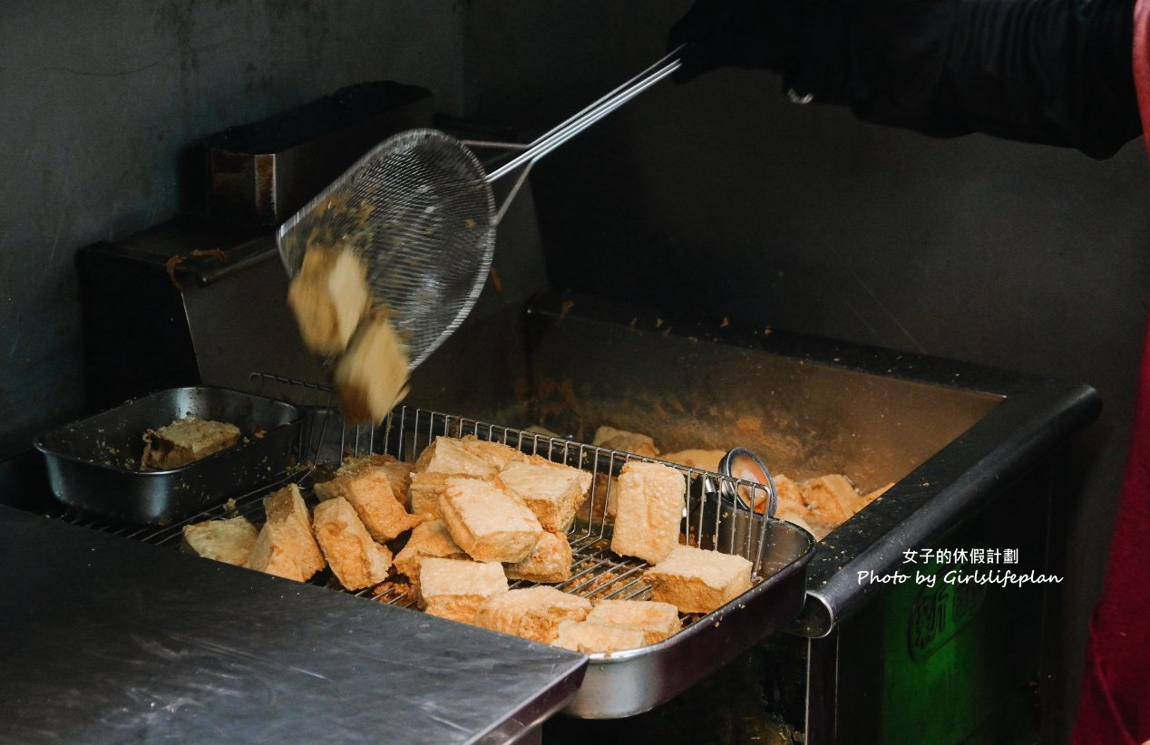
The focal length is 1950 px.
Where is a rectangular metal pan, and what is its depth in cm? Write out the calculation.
Location: (172, 492)
Edge pixels: (48, 474), (297, 432)
Size in the image = √((297 − 48)² + (474 − 432)²) = 253 px
Actual size ≈ 16.9 cm
Depth = focal length × actual size / size in the image = 1950 × 16.9 / 253 = 130.3 cm
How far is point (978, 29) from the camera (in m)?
1.48
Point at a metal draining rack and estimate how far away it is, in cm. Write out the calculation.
Location: (422, 431)
Edge pixels: (54, 512), (762, 523)
Size in the image = √((762 − 54)² + (523 − 512)²) = 708 px
Actual size ≈ 48.7 cm
Depth = focal length × actual size / size in the image = 1950 × 48.7 / 708 = 134.1 cm
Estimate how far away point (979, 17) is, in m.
1.49
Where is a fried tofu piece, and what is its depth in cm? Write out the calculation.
Location: (531, 612)
Edge pixels: (475, 616), (590, 608)
Size in the image = √((590 − 475)² + (616 − 608)²) = 115 px
Actual size ≈ 6.9 cm
Depth = focal length × actual size / size in the image = 1950 × 6.9 / 115 = 117.0 cm
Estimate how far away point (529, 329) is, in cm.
177.2
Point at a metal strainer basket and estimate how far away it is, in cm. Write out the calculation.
Location: (432, 218)
Edge pixels: (290, 274), (677, 56)
Size in the image = √((677 − 290)² + (274 − 56)²) = 444 px
Actual size ≈ 30.2 cm
Depth = focal length × actual size / size in the image = 1950 × 30.2 / 444 = 132.6 cm
